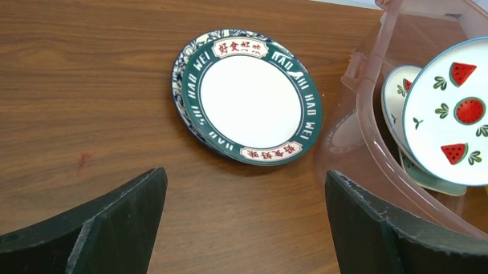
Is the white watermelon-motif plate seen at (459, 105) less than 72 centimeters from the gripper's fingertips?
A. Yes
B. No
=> A
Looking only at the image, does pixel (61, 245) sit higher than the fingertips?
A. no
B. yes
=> A
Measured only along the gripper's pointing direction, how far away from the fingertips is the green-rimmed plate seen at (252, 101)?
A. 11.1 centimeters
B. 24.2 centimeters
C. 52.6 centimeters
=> B
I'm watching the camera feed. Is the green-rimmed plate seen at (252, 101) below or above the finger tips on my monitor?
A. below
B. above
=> B
